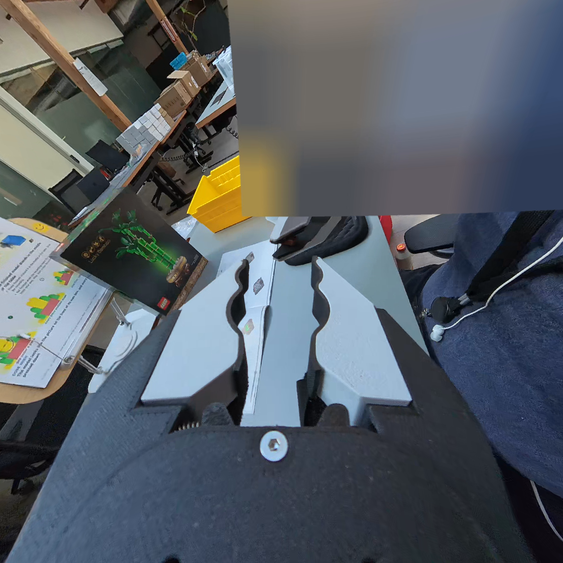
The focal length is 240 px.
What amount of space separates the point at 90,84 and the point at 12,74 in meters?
1.739

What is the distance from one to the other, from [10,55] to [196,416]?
6.994m

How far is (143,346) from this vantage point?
0.257 feet

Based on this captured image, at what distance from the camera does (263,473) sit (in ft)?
0.152

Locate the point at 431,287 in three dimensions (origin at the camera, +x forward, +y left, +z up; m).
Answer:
(0.343, -0.218, -0.009)

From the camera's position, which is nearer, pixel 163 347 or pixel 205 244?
pixel 163 347

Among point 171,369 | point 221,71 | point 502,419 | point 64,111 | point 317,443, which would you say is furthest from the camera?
point 64,111

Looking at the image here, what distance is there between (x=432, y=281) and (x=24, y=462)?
1.621m

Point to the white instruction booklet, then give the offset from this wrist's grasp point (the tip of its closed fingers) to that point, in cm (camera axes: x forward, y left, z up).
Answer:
(260, 286), offset (35.7, 4.5, -2.5)

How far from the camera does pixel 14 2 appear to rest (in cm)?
290.0

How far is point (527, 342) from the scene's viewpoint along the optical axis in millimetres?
194

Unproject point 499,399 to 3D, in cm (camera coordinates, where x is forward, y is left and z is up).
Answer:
(22.8, -21.0, -11.4)

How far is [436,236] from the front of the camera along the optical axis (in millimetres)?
484

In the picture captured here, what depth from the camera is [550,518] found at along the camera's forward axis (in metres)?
0.251

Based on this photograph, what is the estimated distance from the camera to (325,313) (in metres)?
0.097

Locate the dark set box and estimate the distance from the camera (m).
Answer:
(134, 256), 0.508 m

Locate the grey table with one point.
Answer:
[359, 274]

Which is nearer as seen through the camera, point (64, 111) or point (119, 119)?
point (119, 119)

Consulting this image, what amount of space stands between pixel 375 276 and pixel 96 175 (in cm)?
303.5

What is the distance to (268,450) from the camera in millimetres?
52
